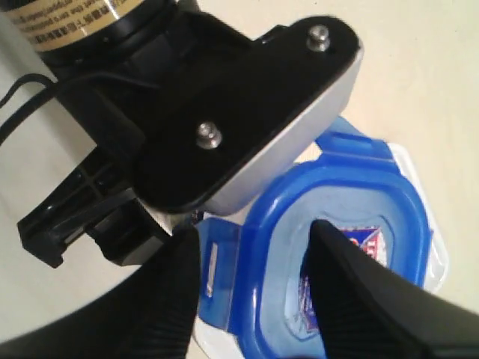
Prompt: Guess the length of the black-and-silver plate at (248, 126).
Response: 7.0 cm

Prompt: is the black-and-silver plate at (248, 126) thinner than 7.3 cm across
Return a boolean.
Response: true

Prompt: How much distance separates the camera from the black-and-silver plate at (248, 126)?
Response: 9.2 cm

